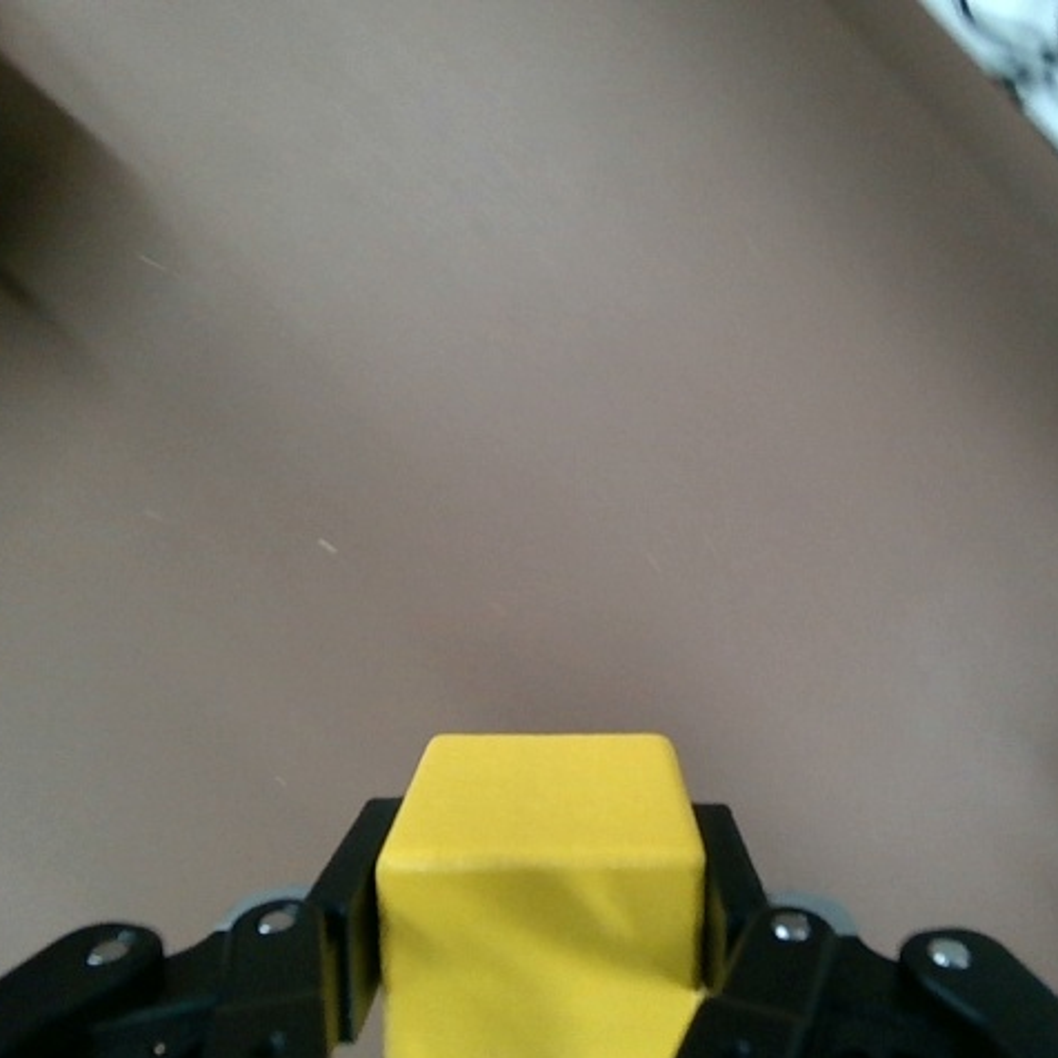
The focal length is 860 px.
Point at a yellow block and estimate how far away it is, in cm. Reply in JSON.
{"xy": [541, 876], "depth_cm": 12.5}
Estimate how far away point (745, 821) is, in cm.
52.2
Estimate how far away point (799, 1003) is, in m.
0.097
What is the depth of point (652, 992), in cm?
12.7
